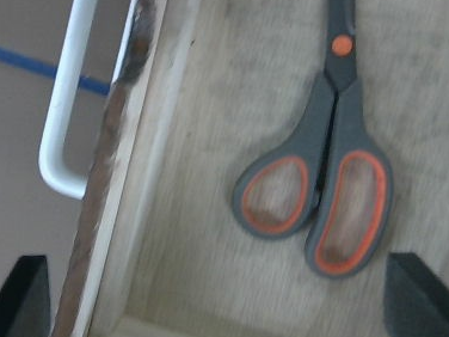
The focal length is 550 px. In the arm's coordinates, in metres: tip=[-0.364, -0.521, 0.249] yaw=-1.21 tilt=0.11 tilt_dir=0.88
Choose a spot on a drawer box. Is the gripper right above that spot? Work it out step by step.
Drawer box: pixel (179, 302)
Where the gripper would land: (207, 210)
Offset right in the picture ≈ -0.016 m
Offset up in the picture ≈ -0.050 m
Picture right, in the arm's axes = (cos(yaw), sin(yaw)) = (cos(-1.21), sin(-1.21)) = (0.353, -0.936)
Picture up, in the arm's axes = (-sin(yaw), cos(yaw)) = (0.936, 0.353)
Move = offset right × picture right + offset up × picture up = -0.016 × (0.353, -0.936) + (-0.050) × (0.936, 0.353) = (-0.052, -0.003) m
Goal = tip + move = (-0.364, -0.521) + (-0.052, -0.003) = (-0.416, -0.524) m
Distance to move = √((-0.052)² + (-0.003)²) = 0.052 m
Lined up (within 0.02 m)? 0.052 ≥ 0.02, so no
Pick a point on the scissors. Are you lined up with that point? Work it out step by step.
Scissors: pixel (330, 172)
Where the gripper would land: (207, 210)
Offset right in the picture ≈ 0.062 m
Offset up in the picture ≈ 0.023 m
Picture right, in the arm's axes = (cos(yaw), sin(yaw)) = (cos(-1.21), sin(-1.21)) = (0.353, -0.936)
Picture up, in the arm's axes = (-sin(yaw), cos(yaw)) = (0.936, 0.353)
Move = offset right × picture right + offset up × picture up = 0.062 × (0.353, -0.936) + 0.023 × (0.936, 0.353) = (0.043, -0.050) m
Goal = tip + move = (-0.364, -0.521) + (0.043, -0.050) = (-0.321, -0.571) m
Distance to move = √(0.043² + (-0.050)²) = 0.066 m
Lined up (within 0.02 m)? 0.066 ≥ 0.02, so no
